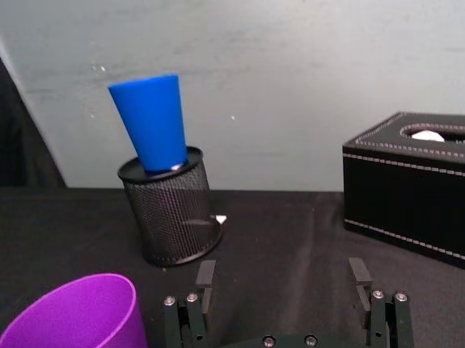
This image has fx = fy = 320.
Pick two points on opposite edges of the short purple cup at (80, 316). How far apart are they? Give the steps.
Physical size ≈ 6.4 cm
Opposite edges: (16, 316), (141, 316)
Size in pixels = 141 - 16 = 125 px
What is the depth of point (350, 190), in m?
0.308
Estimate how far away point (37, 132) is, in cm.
92.1
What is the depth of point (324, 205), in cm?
38.3
